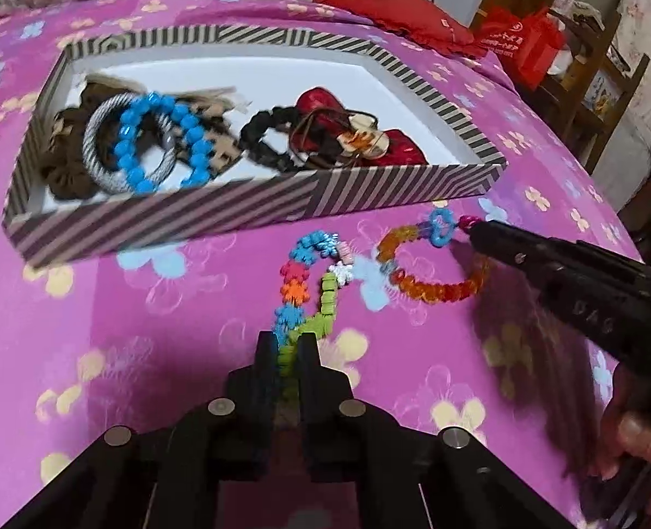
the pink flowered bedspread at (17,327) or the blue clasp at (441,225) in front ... the pink flowered bedspread
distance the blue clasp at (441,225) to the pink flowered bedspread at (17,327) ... 24.6 cm
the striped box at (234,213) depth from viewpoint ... 14.8 cm
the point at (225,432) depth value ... 7.2 cm
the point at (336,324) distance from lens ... 15.1 cm
